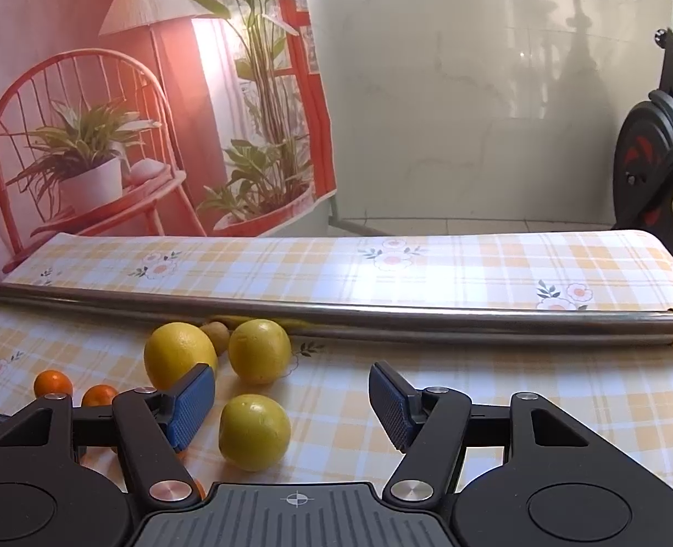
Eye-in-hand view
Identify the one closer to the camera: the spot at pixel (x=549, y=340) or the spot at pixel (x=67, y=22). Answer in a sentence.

The spot at pixel (x=549, y=340) is in front.

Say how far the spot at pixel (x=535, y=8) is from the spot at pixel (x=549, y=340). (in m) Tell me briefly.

About 1.194 m apart.

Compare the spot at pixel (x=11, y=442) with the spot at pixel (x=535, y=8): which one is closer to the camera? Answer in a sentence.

That's the spot at pixel (x=11, y=442).

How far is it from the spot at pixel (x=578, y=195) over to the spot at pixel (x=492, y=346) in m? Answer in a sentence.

I'd say 1.259 m.

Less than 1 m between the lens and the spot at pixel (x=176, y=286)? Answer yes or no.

yes

